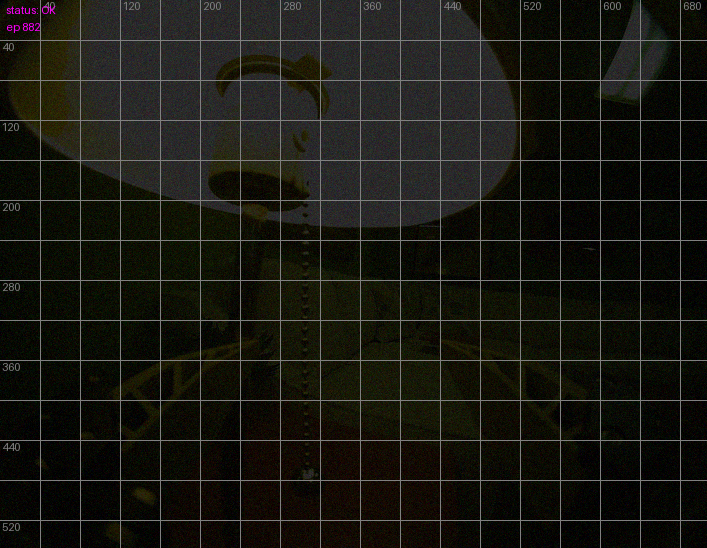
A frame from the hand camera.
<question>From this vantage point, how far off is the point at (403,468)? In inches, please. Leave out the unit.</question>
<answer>15.4</answer>
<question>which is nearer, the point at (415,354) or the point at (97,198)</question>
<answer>point at (97,198)</answer>
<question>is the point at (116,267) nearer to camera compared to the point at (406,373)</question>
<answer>Yes</answer>
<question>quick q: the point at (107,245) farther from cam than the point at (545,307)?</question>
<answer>No</answer>
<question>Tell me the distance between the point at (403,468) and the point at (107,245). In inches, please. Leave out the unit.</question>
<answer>33.5</answer>
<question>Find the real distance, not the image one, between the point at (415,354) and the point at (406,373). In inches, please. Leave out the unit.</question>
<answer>13.5</answer>
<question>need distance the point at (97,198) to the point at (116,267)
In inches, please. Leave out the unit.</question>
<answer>7.5</answer>
